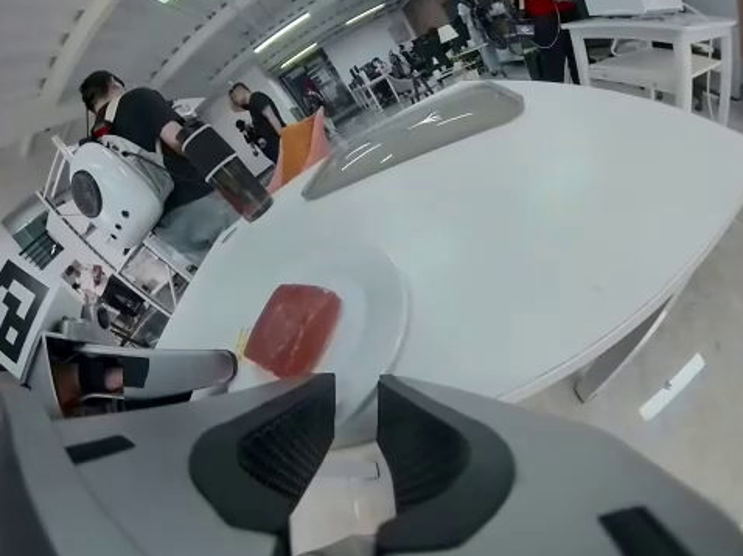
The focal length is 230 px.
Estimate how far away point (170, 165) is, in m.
0.786
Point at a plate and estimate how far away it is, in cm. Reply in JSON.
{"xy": [375, 300], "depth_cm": 15.3}
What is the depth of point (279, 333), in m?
0.143
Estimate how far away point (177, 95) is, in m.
3.227
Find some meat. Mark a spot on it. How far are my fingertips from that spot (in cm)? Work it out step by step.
Where the fingertips would meet: pixel (346, 369), depth ~ 10.7 cm
Meat: pixel (291, 328), depth ~ 14.0 cm
Ahead = object depth - fingertip depth = 14.0 - 10.7 = 3.3 cm
Right of the fingertips ~ -3.6 cm
Down from the fingertips ~ -1.0 cm
Total distance = sqrt(ahead**2 + right**2 + down**2) = sqrt(3.3**2 + (-3.6)**2 + (-1.0)**2) = 5.0 cm
